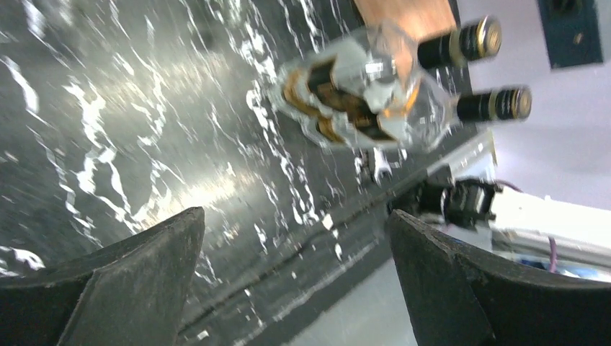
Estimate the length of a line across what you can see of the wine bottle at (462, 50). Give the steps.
Actual size ~ 2.7 cm
Opposite edges: (454, 29), (467, 63)
Size in the image = sqrt((467 - 454)**2 + (63 - 29)**2) = 36 px
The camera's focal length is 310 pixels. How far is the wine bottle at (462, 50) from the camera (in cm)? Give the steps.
Distance from the camera = focal length * actual size / size in the image = 310 * 2.7 / 36 = 23.2 cm
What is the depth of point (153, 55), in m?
0.351
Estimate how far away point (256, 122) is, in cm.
42.7
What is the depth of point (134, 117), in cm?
34.6
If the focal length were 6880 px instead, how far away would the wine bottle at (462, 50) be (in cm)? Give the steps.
Distance from the camera = focal length * actual size / size in the image = 6880 * 2.7 / 36 = 516.0 cm
